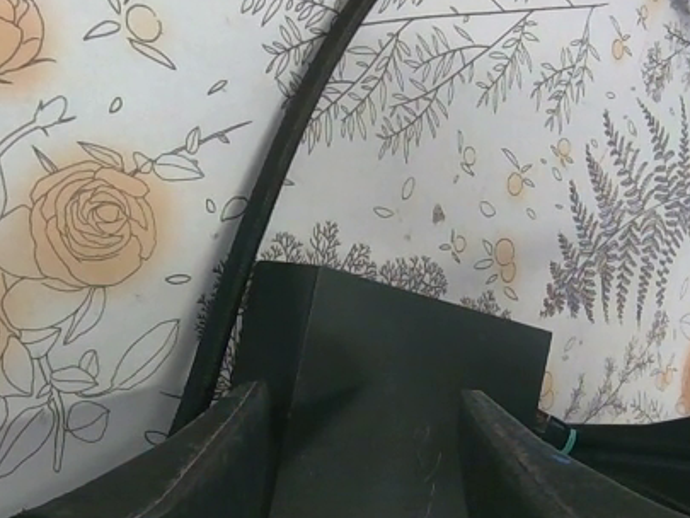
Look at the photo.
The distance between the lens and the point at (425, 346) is 170 millimetres.
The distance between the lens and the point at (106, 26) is 143 millimetres.
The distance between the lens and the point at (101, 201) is 143 millimetres.
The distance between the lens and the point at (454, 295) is 218 millimetres.
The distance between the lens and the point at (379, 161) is 193 millimetres.
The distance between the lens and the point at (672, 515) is 76 millimetres.
